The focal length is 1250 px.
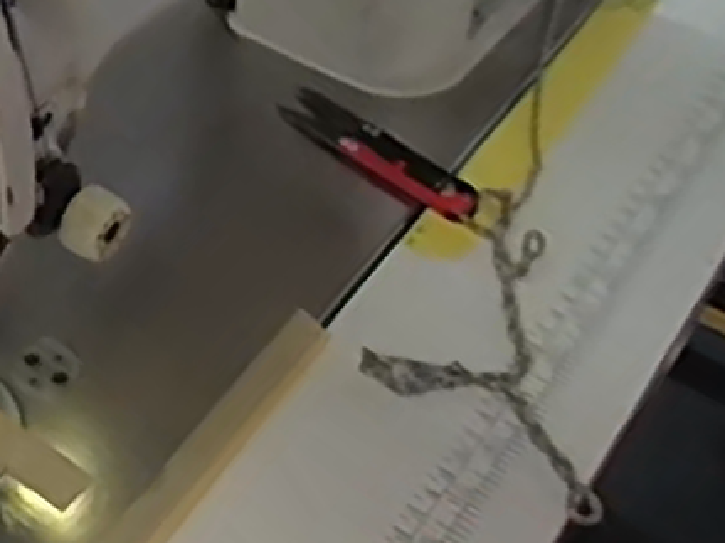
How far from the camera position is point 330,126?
0.595 m

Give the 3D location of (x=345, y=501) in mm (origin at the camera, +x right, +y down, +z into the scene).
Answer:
(-6, 80, 439)

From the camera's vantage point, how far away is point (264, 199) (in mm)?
695

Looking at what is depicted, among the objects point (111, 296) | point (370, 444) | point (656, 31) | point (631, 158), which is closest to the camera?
point (370, 444)

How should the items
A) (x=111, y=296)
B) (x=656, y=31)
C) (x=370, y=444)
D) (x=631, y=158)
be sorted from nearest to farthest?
(x=370, y=444), (x=111, y=296), (x=631, y=158), (x=656, y=31)

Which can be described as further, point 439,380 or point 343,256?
point 343,256

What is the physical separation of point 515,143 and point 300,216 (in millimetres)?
136

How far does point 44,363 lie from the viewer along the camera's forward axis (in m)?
0.471

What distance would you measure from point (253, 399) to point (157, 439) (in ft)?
0.200

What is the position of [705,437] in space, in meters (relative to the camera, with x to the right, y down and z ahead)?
(0.354, 0.172, 1.356)

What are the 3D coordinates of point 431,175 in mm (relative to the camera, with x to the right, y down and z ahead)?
(30, -43, 558)

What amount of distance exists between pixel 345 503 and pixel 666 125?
0.879 ft

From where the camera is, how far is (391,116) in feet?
2.065

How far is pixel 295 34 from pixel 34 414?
25.2 cm

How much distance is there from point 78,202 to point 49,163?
0.057 ft

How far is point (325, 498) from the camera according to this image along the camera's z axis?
437 mm

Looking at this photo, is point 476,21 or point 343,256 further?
point 343,256

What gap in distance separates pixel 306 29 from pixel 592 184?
0.532 feet

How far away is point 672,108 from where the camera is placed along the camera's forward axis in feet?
2.036

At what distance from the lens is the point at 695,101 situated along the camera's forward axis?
627 millimetres

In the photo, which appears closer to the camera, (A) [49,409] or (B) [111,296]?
(A) [49,409]

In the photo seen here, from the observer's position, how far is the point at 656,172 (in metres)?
0.579

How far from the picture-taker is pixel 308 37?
624mm
